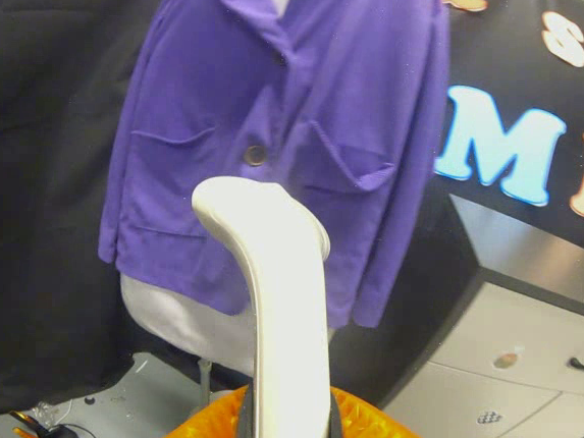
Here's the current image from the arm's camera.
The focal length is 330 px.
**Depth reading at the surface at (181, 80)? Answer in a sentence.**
The surface at (181, 80) lies at roughly 13.2 inches from the camera.

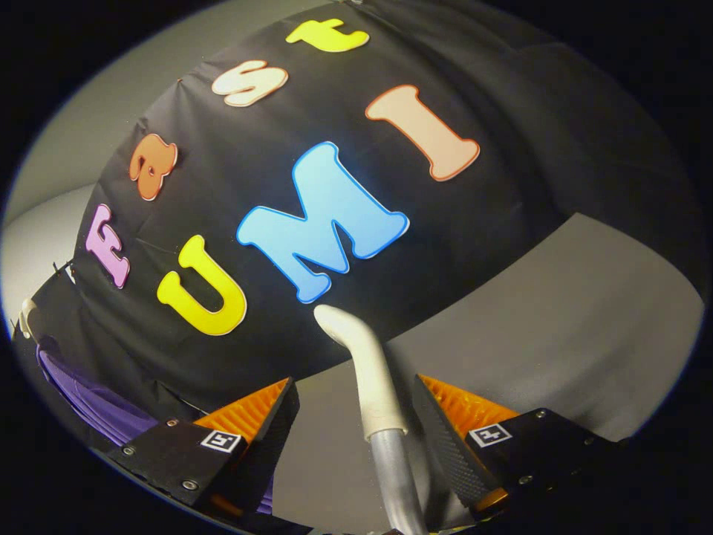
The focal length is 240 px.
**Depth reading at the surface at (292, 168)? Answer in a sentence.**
The surface at (292, 168) lies at roughly 19.3 inches from the camera.

